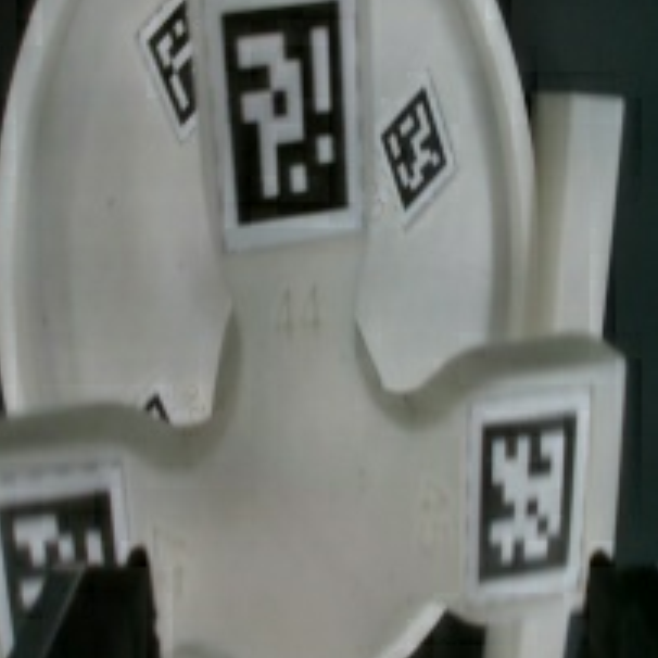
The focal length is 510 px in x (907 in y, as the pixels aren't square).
Please identify which of pixel (x=21, y=161) and pixel (x=623, y=447) is nearest the camera. Tell me briefly.
Answer: Pixel (x=21, y=161) is closest.
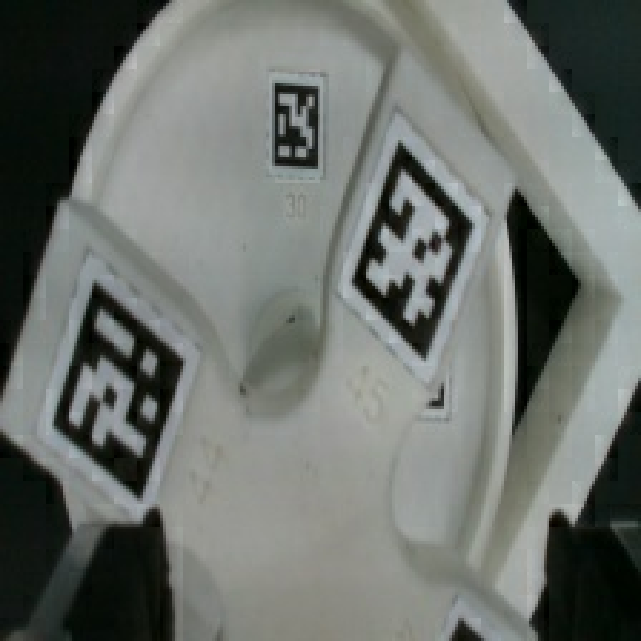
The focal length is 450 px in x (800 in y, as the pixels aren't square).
Please identify which of pixel (x=510, y=436) and pixel (x=170, y=135) is nearest the camera. Tell me briefly.
Answer: Pixel (x=170, y=135) is closest.
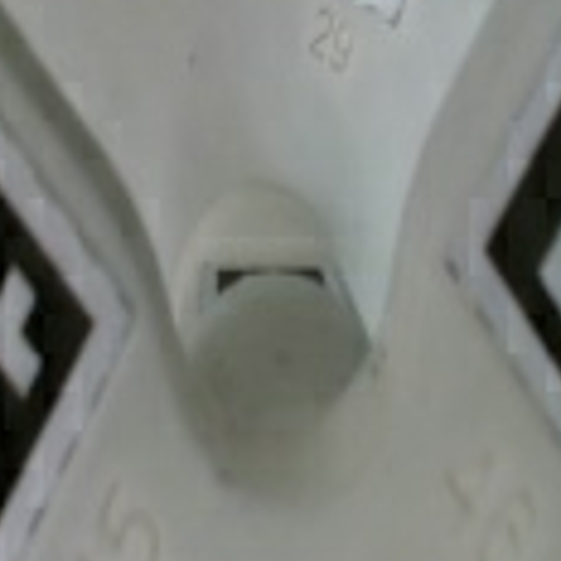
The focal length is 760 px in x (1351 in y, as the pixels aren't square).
Please identify which of pixel (x=486, y=548) and pixel (x=365, y=50) is nearest the camera. Tell me briefly.
Answer: Pixel (x=486, y=548) is closest.
